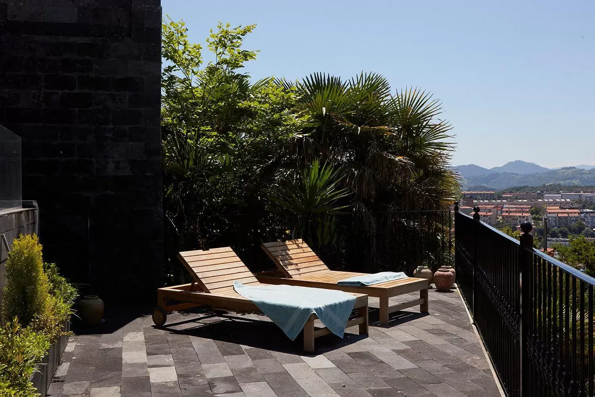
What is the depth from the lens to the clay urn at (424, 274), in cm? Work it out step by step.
Opposite edges: (414, 270), (432, 277)
True span across the view ≈ 31.2 cm
Apparent span = √((432 − 414)² + (277 − 270)²) = 19 px
Focal length ≈ 590 px
Distance = focal length × true span ÷ apparent span = 590 × 31.2 ÷ 19 = 968.8 cm
